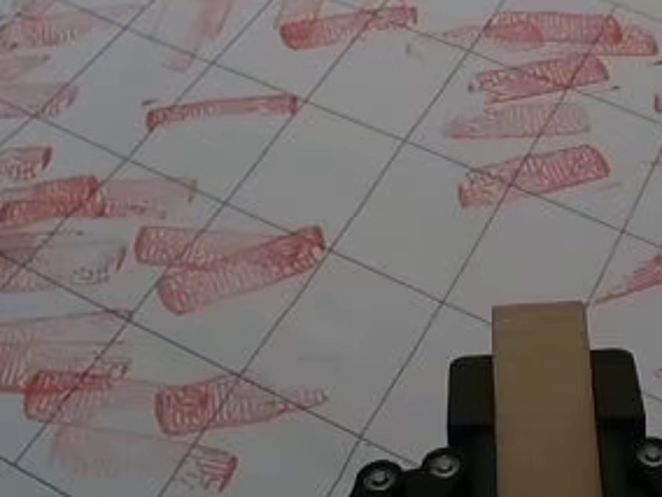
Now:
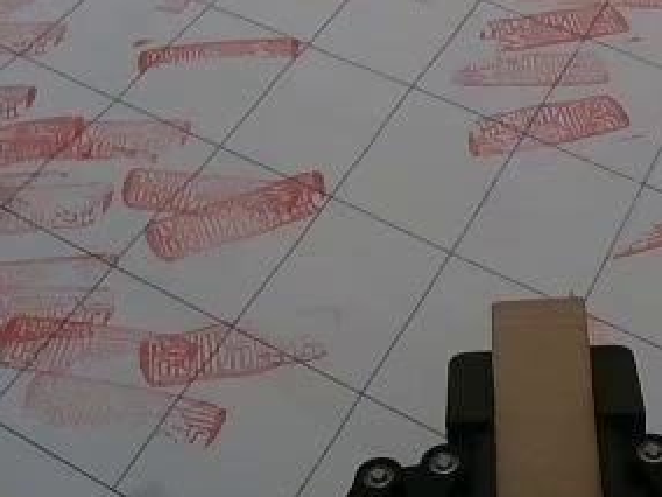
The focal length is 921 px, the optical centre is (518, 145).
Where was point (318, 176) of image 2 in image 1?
[317, 230]
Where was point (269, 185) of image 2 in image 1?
[272, 240]
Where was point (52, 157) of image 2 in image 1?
[68, 216]
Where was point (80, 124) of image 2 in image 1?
[93, 184]
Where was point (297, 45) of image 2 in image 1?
[295, 101]
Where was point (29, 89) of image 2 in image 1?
[45, 150]
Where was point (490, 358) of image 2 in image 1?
on the gripper
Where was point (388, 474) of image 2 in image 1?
on the gripper
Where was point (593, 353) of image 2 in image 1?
on the gripper
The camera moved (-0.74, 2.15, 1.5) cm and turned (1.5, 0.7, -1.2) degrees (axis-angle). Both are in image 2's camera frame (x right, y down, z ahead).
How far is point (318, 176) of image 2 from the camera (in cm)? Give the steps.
Match in image 1: (317, 230)
Lens distortion: small
Without the rotation = (317, 230) rotated by (-1.5, -0.7, 1.2) degrees = (303, 250)
Shift in y = 250 − 176 = 74 px
Pixels from centre = 250 − 145 = 105 px
Depth = (focal length × move down − pixels from centre × move ahead) ÷ shift = (921 × 2.15 − 105 × 1.5) ÷ 74 = (1980.15 − 157.5) ÷ 74 = 1822.65 ÷ 74 = 24.6 cm
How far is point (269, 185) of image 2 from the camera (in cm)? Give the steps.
Match in image 1: (272, 240)
Lens distortion: small
Without the rotation = (272, 240) rotated by (-1.5, -0.7, 1.2) degrees = (257, 259)
Shift in y = 259 − 185 = 74 px
Pixels from centre = 259 − 145 = 114 px
Depth = (focal length × move down − pixels from centre × move ahead) ÷ shift = (921 × 2.15 − 114 × 1.5) ÷ 74 = (1980.15 − 171) ÷ 74 = 1809.15 ÷ 74 = 24.4 cm
